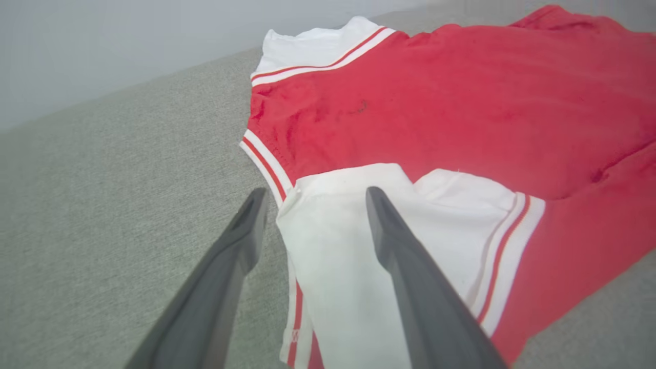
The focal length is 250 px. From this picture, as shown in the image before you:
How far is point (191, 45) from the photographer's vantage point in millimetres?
403

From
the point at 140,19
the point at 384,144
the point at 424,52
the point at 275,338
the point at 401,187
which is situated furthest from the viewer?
the point at 140,19

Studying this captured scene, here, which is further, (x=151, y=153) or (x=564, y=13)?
(x=564, y=13)

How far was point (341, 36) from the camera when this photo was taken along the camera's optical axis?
30.3 cm

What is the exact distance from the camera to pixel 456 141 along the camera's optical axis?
19.2 cm

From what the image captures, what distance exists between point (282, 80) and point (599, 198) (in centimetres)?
26.5

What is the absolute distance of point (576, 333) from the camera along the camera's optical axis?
0.132 meters

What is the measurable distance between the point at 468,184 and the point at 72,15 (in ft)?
1.689

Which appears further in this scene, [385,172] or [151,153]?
[151,153]

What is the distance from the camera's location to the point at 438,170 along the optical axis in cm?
17.8

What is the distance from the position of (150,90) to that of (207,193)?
17.6 centimetres

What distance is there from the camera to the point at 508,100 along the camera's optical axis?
0.212 metres

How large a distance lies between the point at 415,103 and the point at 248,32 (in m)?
0.346

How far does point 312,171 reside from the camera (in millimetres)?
184

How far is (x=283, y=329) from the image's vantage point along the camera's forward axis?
0.136 meters

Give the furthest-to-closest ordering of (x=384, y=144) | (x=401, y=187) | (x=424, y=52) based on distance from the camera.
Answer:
(x=424, y=52), (x=384, y=144), (x=401, y=187)

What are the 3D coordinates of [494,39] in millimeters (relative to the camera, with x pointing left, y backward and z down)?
(-177, -257, -146)

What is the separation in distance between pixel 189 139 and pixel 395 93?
0.188 m

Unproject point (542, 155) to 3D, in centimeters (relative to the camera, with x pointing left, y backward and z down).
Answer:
(-16.4, -18.5, -1.6)

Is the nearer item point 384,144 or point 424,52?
point 384,144

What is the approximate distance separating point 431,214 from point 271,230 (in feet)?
0.338

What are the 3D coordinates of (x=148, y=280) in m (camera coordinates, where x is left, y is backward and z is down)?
(0.111, -0.152, 0.065)

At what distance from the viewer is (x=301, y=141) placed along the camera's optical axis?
0.199 m
